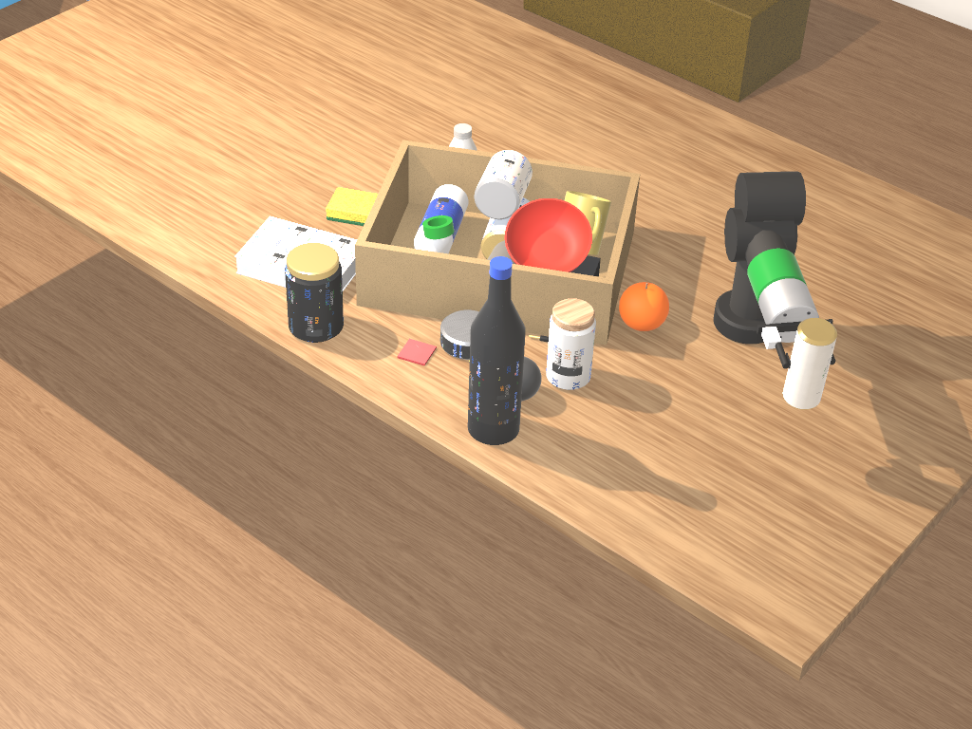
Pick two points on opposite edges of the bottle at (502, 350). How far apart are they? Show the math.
Real span ≈ 7.3 cm
Endpoints: (470, 349), (523, 352)
Apparent span = √((523 − 470)² + (352 − 349)²) = 53 px
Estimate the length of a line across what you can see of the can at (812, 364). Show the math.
Real span ≈ 5.0 cm
Endpoints: (791, 359), (827, 368)
Apparent span = √((827 − 791)² + (368 − 359)²) = 37 px
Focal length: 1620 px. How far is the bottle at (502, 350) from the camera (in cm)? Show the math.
Distance = focal length × real span / apparent span = 1620 × 7.3 / 53 = 223.1 cm
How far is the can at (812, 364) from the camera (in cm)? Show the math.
Distance = focal length × real span / apparent span = 1620 × 5.0 / 37 = 218.9 cm
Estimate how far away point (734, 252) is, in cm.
238.7
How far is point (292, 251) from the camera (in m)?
2.444
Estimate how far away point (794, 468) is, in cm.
231.9
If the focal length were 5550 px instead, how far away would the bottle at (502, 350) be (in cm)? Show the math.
Distance = focal length × real span / apparent span = 5550 × 7.3 / 53 = 764.4 cm
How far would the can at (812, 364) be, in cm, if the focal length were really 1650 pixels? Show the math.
Distance = focal length × real span / apparent span = 1650 × 5.0 / 37 = 223.0 cm
